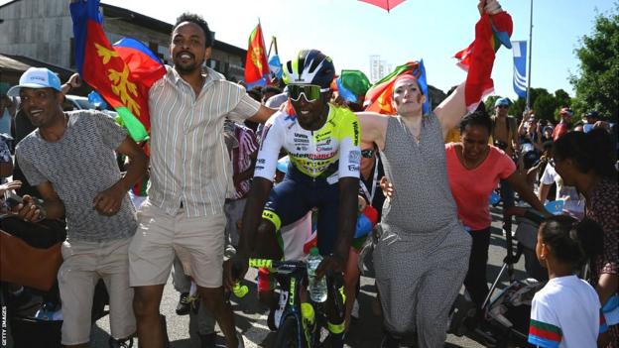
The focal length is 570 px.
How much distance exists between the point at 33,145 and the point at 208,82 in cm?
119

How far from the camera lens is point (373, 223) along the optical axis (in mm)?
4391

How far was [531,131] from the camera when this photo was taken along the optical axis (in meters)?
17.9

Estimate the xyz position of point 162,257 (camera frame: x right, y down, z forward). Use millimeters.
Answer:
(-941, 532, 3641)

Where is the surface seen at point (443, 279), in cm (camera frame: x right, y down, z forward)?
(89, 70, 378)

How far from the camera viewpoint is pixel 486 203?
513cm

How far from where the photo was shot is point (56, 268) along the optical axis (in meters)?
3.66

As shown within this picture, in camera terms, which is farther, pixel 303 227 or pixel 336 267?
pixel 303 227

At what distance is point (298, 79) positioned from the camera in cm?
336

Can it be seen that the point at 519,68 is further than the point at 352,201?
Yes

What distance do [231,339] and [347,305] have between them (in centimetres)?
88

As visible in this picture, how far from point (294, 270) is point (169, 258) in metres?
1.01

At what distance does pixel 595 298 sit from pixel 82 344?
3.05 meters

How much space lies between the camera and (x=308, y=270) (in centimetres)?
315

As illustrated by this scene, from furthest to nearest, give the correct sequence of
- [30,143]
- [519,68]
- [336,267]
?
1. [519,68]
2. [30,143]
3. [336,267]

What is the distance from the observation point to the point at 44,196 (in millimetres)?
3674

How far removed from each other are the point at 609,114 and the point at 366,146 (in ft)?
103

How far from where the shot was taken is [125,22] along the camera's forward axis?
34.8m

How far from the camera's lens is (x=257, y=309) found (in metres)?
5.73

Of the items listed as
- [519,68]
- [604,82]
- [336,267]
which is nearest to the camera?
[336,267]

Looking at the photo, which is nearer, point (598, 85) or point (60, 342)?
point (60, 342)

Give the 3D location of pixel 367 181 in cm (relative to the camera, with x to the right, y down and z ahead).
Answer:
(60, 8, 593)

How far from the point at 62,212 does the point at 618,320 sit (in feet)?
11.2
